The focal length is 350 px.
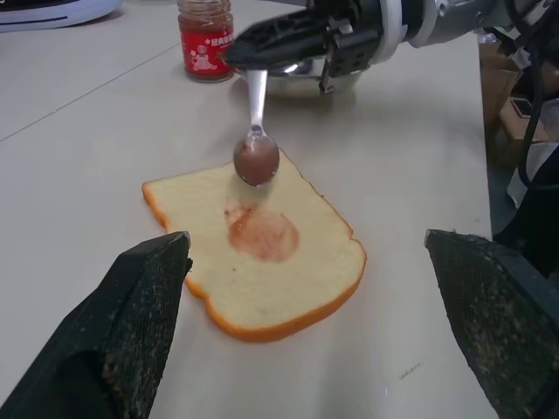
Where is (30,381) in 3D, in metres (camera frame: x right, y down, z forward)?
(-0.039, 0.027, 0.054)

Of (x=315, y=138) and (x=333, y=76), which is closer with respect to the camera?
(x=333, y=76)

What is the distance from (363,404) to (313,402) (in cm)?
2.3

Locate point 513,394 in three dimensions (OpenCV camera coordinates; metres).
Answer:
(0.045, 0.035, 0.066)

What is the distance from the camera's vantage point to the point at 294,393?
0.510 feet

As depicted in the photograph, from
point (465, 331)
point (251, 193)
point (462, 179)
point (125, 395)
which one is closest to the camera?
point (125, 395)

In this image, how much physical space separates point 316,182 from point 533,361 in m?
0.210

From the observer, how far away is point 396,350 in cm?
17.2

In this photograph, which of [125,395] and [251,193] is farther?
[251,193]

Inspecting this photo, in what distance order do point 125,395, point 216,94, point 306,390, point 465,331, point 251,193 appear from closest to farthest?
point 125,395 → point 465,331 → point 306,390 → point 251,193 → point 216,94

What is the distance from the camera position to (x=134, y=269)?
72 millimetres

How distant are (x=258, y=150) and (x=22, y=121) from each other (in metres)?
0.245

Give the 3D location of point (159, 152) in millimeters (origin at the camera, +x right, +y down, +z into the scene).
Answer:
(-99, -50, 284)

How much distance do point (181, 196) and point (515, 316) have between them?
0.652 feet

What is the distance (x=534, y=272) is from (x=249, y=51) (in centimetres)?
20.0

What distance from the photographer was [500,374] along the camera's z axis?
0.228 ft

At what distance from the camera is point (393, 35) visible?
220mm

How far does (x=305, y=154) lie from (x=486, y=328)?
0.751 feet

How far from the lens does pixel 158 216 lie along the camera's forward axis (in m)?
0.218

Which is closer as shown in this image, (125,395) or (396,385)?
(125,395)

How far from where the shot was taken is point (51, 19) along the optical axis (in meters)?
0.475

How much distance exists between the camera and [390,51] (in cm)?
23.1

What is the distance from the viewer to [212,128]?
0.314m
